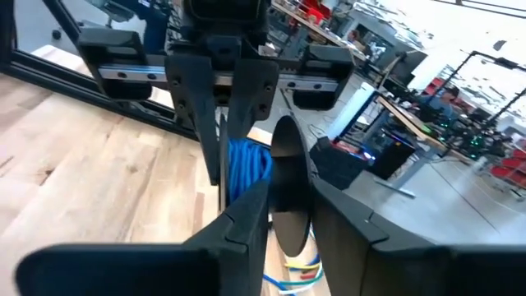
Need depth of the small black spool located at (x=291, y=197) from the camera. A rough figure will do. approx. 4 in
